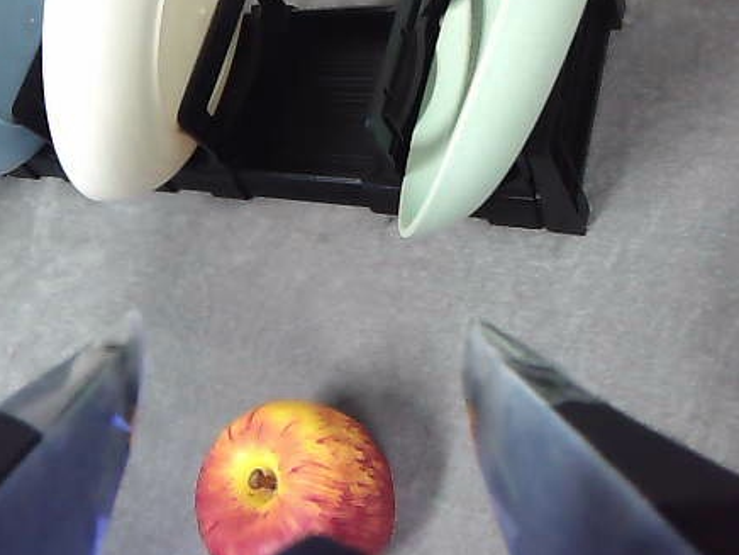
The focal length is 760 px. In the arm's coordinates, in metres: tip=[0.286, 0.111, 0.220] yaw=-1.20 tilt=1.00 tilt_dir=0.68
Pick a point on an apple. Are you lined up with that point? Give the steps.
Apple: pixel (295, 489)
Where the gripper would land if lowered straight down: (524, 526)
Offset right in the image: about -0.067 m
Offset up in the image: about 0.006 m
Image right, in the arm's axes = (cos(yaw), sin(yaw)) = (cos(-1.20), sin(-1.20)) = (0.362, -0.932)
Image up, in the arm's axes = (-sin(yaw), cos(yaw)) = (0.932, 0.362)
Move = offset right * image right + offset up * image up = -0.067 * (0.362, -0.932) + 0.006 * (0.932, 0.362) = (-0.019, 0.065) m
Target = tip + move = (0.286, 0.111) + (-0.019, 0.065) = (0.267, 0.176) m
Distance to move = sqrt((-0.019)^2 + 0.065^2) = 0.068 m
Lined up (within 0.02 m)? 0.068 >= 0.02, so no
